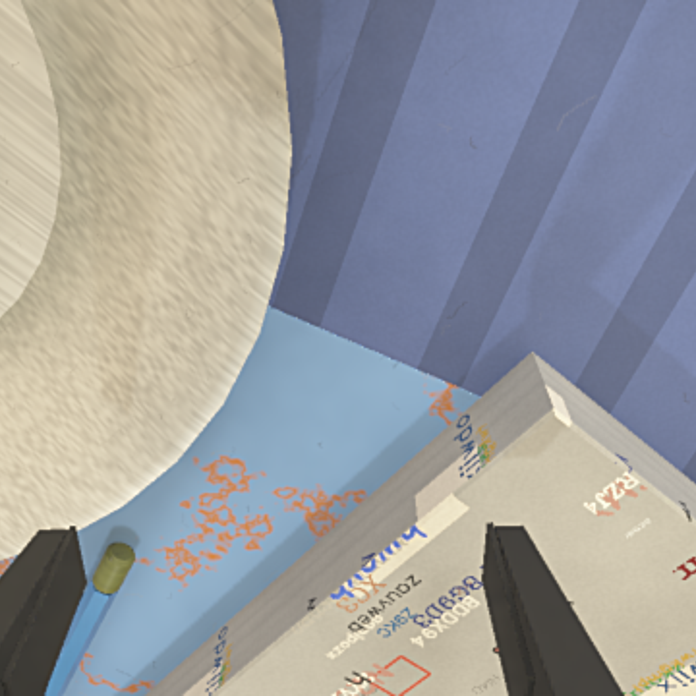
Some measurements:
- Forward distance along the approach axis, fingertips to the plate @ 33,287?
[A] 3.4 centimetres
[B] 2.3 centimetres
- [A] 3.4 centimetres
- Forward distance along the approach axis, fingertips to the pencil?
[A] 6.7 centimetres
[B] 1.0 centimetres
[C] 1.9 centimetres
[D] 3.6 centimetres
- [D] 3.6 centimetres
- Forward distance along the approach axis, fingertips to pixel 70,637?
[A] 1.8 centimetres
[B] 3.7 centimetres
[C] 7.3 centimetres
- [B] 3.7 centimetres
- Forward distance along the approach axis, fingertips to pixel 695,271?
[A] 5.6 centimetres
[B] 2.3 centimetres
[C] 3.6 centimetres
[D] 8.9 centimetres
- [C] 3.6 centimetres
